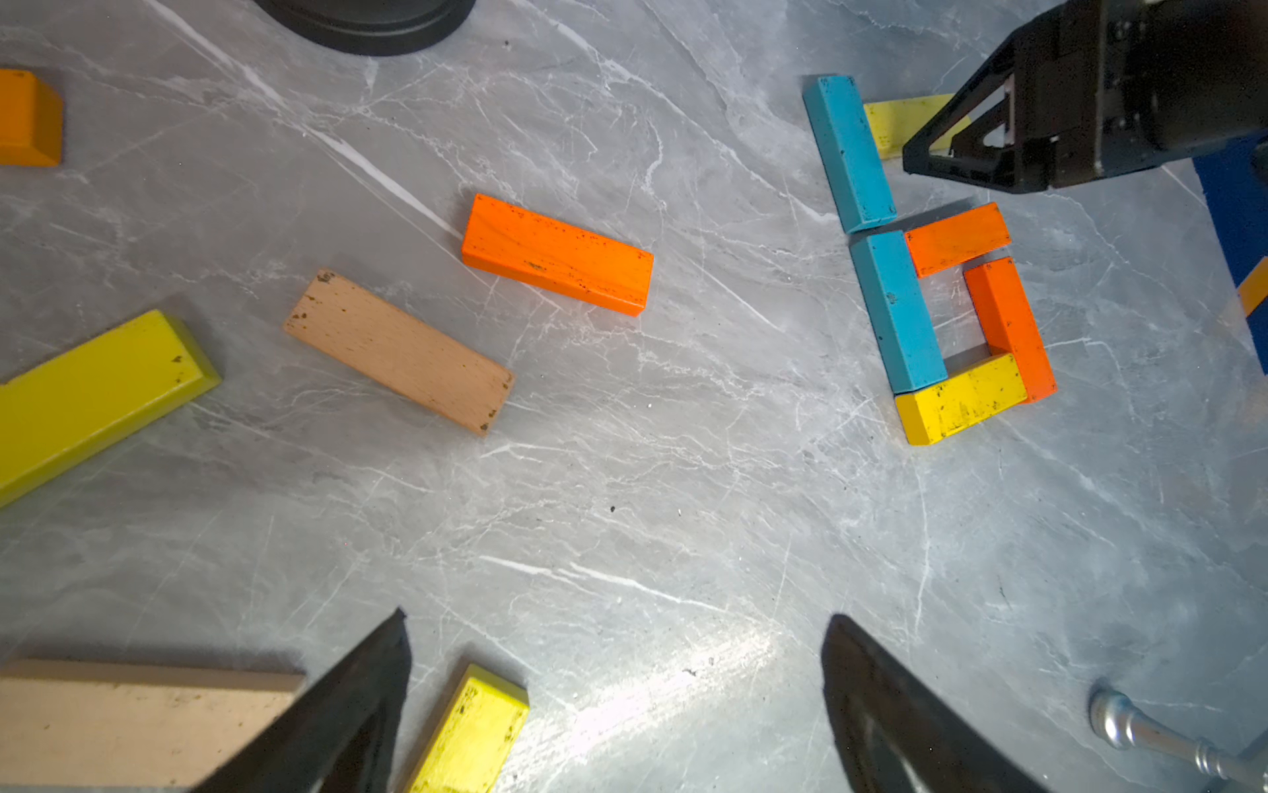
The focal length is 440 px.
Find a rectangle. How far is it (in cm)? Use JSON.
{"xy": [899, 309], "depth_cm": 26.2}
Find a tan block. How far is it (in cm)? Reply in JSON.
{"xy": [398, 351], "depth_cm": 18.4}
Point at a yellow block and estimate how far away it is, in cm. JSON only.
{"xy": [96, 392], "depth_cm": 15.7}
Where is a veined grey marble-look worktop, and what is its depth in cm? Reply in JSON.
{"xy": [685, 514], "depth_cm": 22.2}
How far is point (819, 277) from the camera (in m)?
0.266
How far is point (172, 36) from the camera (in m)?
0.189
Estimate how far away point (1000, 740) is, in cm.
25.7
